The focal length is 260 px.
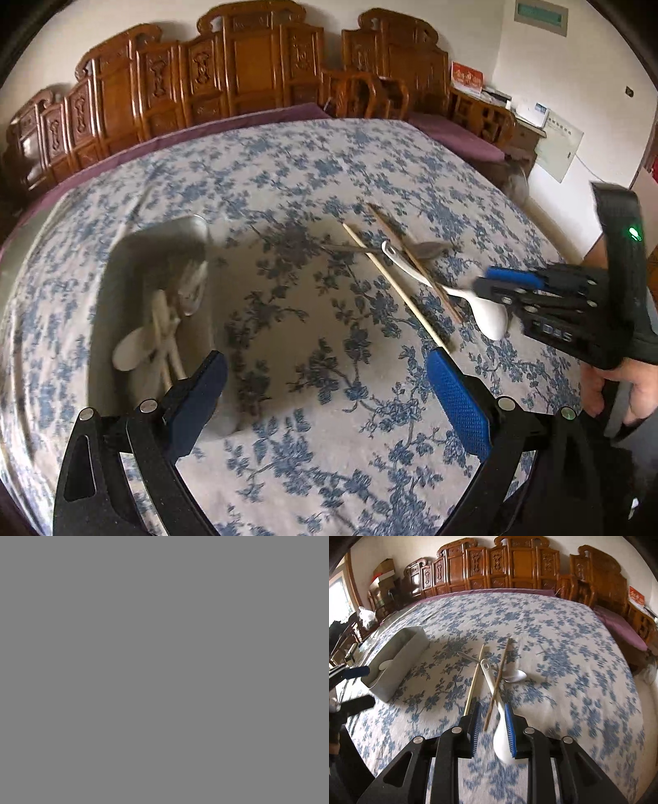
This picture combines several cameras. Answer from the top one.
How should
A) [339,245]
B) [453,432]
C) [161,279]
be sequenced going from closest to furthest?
[453,432], [161,279], [339,245]

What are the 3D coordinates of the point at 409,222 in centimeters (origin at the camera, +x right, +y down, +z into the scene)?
(10.9, -6.1, 33.3)

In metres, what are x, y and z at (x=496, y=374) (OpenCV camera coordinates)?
(0.167, 0.103, 0.196)

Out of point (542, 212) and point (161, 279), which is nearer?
point (161, 279)

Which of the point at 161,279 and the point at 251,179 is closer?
the point at 161,279

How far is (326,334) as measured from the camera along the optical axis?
221 millimetres

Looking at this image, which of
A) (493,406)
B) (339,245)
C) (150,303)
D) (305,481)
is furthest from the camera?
(339,245)

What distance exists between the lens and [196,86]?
85.1cm

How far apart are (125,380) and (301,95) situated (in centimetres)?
131.4

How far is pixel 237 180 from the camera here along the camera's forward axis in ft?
1.26

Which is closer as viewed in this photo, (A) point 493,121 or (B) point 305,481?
(B) point 305,481

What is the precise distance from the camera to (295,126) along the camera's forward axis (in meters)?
0.57

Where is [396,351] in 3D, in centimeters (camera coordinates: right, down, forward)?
(6.1, 7.4, 21.3)

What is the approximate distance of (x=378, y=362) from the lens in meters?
0.21

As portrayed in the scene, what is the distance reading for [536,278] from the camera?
0.535 ft

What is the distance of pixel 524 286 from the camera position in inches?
6.22

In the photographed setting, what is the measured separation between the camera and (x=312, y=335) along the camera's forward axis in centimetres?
21.9

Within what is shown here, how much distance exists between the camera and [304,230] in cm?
30.8

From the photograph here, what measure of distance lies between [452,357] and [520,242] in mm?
271

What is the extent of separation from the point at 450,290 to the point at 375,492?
0.21 metres

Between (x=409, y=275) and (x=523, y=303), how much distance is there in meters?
0.14

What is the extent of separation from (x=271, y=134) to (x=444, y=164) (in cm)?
39.5

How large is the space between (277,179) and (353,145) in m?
0.21
